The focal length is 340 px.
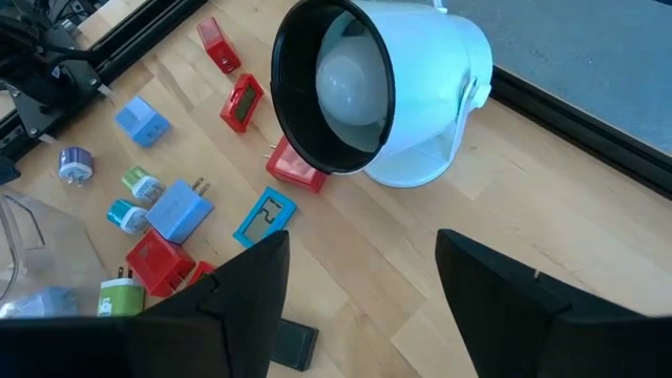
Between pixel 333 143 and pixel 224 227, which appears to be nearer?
pixel 333 143

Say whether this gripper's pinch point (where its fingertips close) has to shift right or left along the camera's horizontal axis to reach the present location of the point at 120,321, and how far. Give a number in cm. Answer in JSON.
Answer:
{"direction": "left", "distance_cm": 3.3}

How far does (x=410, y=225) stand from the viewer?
12.59 inches

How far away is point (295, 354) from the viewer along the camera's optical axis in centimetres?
28.7

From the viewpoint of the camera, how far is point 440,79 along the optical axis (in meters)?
0.21

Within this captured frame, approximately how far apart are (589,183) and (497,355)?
289mm

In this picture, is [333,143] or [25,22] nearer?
[333,143]

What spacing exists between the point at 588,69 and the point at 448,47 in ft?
4.48

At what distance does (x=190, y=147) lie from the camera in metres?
0.43

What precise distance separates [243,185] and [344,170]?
0.19 meters

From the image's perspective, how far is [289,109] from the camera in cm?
25.5

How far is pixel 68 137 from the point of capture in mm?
497

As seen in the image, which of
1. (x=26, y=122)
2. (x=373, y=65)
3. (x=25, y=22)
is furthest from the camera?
(x=26, y=122)

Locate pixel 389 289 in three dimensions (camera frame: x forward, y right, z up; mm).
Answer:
(302, 49, -90)

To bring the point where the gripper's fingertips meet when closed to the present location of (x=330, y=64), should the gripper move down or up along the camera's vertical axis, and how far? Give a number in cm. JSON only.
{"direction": "up", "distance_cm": 10.0}

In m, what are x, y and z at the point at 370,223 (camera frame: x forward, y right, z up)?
(0.330, 0.035, -0.034)

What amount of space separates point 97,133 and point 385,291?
1.499 ft

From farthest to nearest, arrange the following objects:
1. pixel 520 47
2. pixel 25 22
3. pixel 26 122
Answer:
pixel 520 47 > pixel 26 122 > pixel 25 22

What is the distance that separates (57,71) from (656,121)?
5.183 ft

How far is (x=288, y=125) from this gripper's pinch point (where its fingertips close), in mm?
164

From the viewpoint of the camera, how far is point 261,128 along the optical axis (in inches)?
16.11

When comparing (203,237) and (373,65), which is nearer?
(373,65)

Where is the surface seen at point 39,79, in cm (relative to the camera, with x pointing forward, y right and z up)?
(45.7, -39.9, 14.7)

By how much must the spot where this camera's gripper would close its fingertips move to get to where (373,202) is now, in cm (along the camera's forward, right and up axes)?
(22.9, 2.8, 0.4)

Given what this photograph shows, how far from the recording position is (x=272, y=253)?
0.09m

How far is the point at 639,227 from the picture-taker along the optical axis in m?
0.27

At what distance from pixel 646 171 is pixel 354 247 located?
0.823 ft
